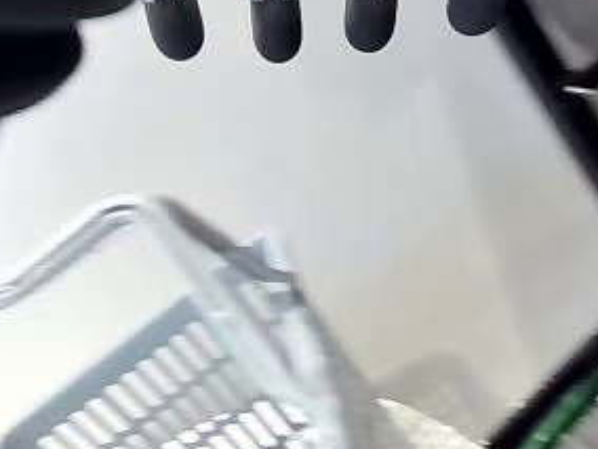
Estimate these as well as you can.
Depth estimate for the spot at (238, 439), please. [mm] About 569 mm.
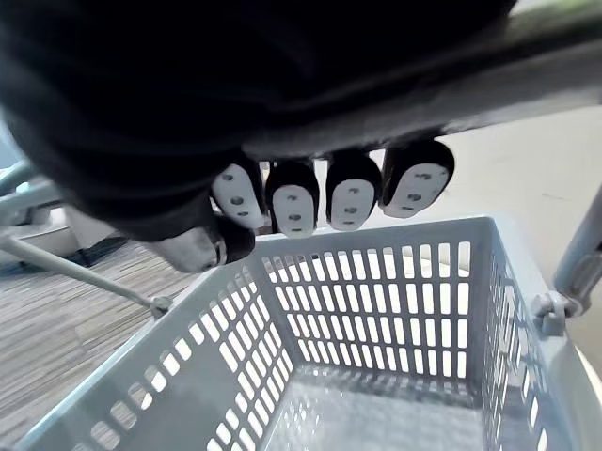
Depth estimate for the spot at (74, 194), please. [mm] About 62 mm.
